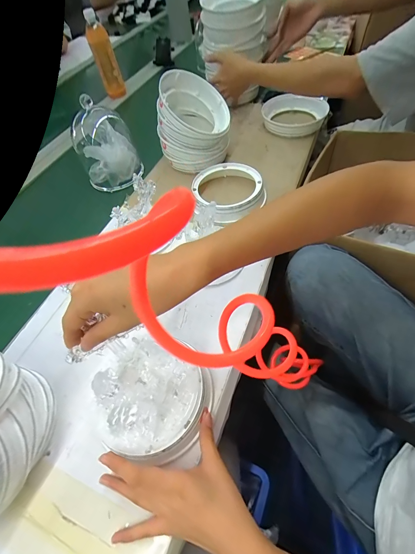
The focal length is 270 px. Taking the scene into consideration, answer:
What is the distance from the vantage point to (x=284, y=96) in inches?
26.23

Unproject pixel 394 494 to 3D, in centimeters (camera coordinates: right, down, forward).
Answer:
(26.1, 30.3, 38.4)

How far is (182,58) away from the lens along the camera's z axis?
45.47 inches

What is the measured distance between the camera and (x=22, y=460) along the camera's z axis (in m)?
0.288

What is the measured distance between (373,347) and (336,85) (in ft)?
1.726

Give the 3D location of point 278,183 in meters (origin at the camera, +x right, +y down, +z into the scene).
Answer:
(0.163, -0.213, 0.625)

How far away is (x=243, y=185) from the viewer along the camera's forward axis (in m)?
0.610

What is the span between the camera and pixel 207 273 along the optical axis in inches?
8.81

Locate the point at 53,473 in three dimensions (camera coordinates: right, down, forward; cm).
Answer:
(-18.1, 23.1, 32.3)

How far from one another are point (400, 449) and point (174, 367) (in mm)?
361

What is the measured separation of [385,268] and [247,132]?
0.473 m

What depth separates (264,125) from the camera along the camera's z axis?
70.8 centimetres

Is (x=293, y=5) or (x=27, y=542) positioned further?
(x=293, y=5)

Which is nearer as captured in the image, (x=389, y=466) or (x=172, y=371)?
(x=172, y=371)

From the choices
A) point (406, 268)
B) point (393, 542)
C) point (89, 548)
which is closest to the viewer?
point (89, 548)

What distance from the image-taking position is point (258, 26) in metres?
0.741

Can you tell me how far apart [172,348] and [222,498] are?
0.208 meters

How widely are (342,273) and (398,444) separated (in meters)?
0.271

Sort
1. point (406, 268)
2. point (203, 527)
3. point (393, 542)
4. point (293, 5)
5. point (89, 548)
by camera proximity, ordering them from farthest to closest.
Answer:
point (293, 5) > point (406, 268) > point (393, 542) > point (89, 548) > point (203, 527)

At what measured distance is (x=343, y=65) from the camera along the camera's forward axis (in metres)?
0.513

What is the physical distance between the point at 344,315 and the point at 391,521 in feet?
0.895

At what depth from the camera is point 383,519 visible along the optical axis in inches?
14.59

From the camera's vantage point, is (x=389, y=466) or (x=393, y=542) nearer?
(x=393, y=542)
